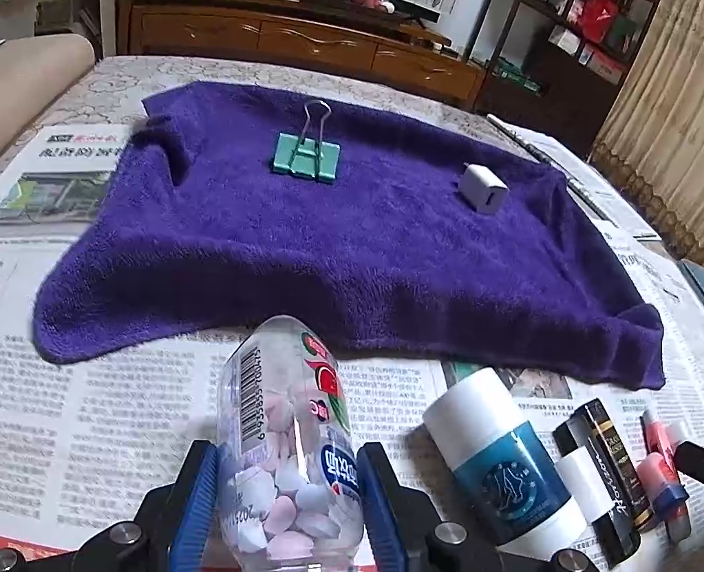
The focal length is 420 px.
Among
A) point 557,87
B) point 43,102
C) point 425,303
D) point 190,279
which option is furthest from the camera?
point 557,87

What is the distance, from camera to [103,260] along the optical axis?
14.1 centimetres

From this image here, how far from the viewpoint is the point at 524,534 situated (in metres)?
0.12

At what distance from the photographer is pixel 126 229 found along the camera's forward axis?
0.15 m

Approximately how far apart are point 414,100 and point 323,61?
1571mm

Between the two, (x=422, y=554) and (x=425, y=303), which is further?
(x=425, y=303)

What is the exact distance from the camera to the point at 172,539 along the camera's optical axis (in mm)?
63

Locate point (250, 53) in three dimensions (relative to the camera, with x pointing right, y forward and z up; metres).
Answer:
(-0.425, 1.747, 1.115)

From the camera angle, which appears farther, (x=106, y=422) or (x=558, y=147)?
(x=558, y=147)

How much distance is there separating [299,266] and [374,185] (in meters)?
0.15

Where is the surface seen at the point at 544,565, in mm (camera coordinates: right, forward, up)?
(43, 67, -55)

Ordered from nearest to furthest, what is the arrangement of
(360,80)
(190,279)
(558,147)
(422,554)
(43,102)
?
(422,554), (190,279), (43,102), (558,147), (360,80)

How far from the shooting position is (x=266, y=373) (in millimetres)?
102

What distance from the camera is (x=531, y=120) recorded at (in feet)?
7.60

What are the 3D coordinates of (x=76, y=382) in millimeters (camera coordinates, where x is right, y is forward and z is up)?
(-103, 132, -34)

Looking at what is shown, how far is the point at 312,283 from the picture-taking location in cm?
16.1

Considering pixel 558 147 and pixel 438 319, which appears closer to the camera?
pixel 438 319

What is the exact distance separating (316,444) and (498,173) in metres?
0.33

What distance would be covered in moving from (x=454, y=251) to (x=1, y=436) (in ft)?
0.83

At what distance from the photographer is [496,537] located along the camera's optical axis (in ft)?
0.41

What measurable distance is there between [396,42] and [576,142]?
1432mm

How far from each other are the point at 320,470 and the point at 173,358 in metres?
0.09

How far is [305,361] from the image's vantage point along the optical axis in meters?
0.11
